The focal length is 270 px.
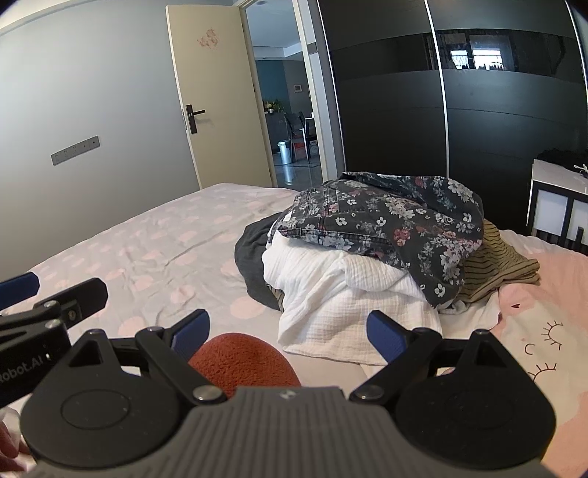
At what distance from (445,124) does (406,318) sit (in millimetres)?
1389

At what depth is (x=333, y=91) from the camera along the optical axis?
178.1 centimetres

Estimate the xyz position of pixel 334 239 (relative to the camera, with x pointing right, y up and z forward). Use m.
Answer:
(0.077, 0.010, 0.481)

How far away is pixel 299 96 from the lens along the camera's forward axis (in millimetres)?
4461

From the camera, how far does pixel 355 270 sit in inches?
17.28

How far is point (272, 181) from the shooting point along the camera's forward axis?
9.021 feet

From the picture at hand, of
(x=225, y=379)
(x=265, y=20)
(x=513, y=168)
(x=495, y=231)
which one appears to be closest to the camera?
(x=225, y=379)

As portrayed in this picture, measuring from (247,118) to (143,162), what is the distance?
1.03m

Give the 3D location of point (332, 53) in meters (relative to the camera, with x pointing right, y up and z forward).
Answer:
(0.302, 1.392, 1.630)

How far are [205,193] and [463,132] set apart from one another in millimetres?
1493

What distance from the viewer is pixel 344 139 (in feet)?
6.32

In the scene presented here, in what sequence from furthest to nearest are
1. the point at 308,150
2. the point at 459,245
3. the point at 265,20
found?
1. the point at 308,150
2. the point at 265,20
3. the point at 459,245

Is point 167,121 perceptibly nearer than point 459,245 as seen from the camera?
No

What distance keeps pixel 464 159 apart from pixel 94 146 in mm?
2547

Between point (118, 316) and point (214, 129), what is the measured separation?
2.02 metres

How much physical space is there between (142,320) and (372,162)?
5.774 feet

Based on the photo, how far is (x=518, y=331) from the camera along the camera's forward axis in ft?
1.01

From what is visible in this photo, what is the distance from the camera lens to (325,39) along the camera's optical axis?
62.95 inches

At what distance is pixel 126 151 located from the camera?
1.80 metres

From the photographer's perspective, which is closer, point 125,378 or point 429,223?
point 125,378

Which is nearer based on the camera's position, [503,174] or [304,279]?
[304,279]

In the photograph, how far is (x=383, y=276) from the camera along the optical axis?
1.434ft

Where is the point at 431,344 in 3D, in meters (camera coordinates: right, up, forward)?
(0.046, -0.032, 0.076)
